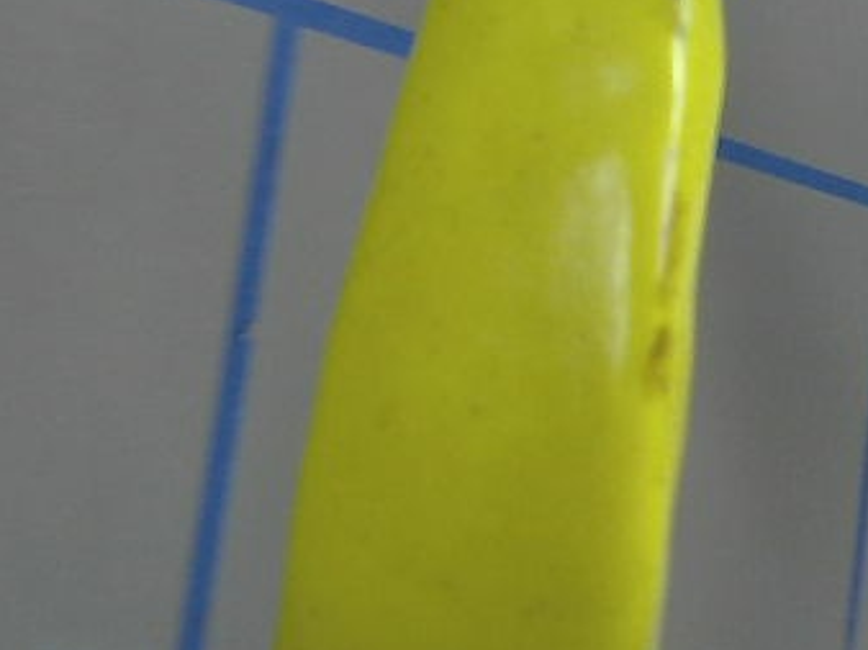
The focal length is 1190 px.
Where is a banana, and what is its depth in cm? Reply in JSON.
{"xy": [478, 548], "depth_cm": 10.5}
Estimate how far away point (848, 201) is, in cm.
59.0
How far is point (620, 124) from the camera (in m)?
0.112
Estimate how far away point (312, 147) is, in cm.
38.3
